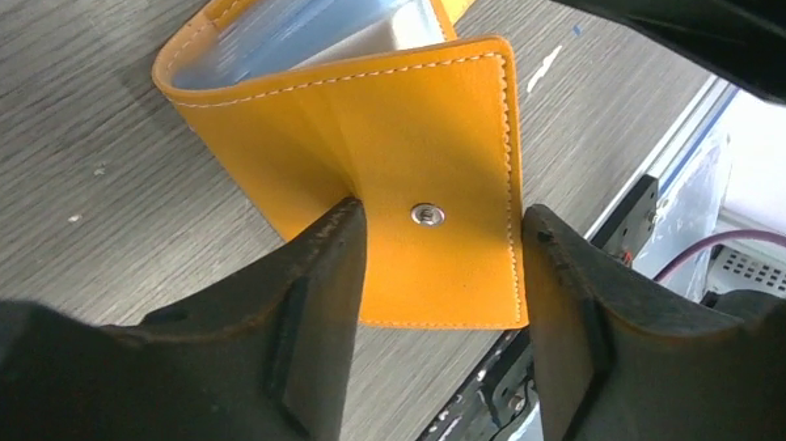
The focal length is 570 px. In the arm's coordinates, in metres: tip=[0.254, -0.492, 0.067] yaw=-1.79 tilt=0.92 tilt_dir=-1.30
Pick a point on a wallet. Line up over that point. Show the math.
Wallet: at (332, 89)
Spot straight below the gripper: (439, 206)
Error right in the picture ≈ -0.024 m
Error up in the picture ≈ 0.039 m
Picture right, in the arm's axes = (cos(yaw), sin(yaw)) = (cos(-1.79), sin(-1.79)) = (-0.217, -0.976)
Picture up, in the arm's axes = (-sin(yaw), cos(yaw)) = (0.976, -0.217)
Move = error right * picture right + error up * picture up = -0.024 * (-0.217, -0.976) + 0.039 * (0.976, -0.217) = (0.043, 0.015) m
Goal = tip + move = (0.254, -0.492) + (0.043, 0.015) = (0.297, -0.477) m
Length of the move = sqrt(0.043^2 + 0.015^2) = 0.046 m
Lined up before the move (within 0.02 m)? 0.046 >= 0.02, so no
